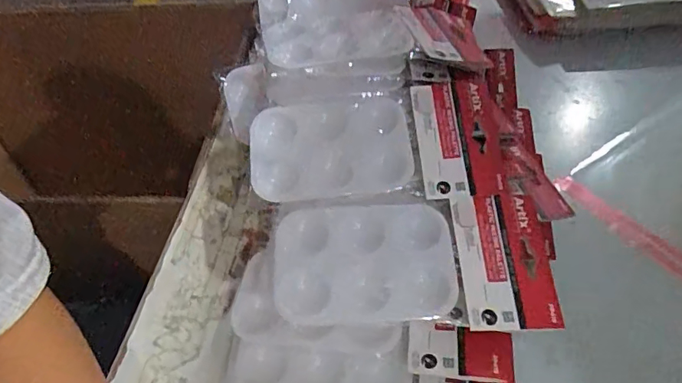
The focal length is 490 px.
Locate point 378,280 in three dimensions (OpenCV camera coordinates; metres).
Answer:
(0.026, 0.061, 0.338)

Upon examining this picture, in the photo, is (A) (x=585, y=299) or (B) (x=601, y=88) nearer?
(A) (x=585, y=299)

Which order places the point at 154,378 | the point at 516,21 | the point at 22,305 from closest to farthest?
the point at 22,305 → the point at 154,378 → the point at 516,21

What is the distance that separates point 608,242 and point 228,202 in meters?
0.355

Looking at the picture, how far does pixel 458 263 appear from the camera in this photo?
0.346 meters

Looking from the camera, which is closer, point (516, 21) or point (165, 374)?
point (165, 374)

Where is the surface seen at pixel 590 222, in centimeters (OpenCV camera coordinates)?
(22.4, 2.8, 44.2)

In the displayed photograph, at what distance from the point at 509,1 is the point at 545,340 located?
0.508m

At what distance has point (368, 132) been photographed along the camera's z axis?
1.275 feet

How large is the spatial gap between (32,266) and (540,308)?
339 mm

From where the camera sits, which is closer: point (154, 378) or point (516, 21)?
point (154, 378)

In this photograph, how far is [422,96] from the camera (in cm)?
40.4

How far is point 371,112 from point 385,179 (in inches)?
2.44

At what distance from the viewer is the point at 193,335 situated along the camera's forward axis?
1.306 ft

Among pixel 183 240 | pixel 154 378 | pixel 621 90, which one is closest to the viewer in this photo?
pixel 154 378

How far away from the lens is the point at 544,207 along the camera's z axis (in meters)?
0.391

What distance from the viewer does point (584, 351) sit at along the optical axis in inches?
14.62

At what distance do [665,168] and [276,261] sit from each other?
0.572 metres

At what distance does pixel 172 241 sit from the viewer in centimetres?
46.6

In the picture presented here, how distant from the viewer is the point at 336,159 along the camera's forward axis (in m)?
0.378

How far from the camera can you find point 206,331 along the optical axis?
1.307 feet

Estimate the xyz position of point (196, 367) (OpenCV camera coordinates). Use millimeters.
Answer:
(-113, 137, 385)
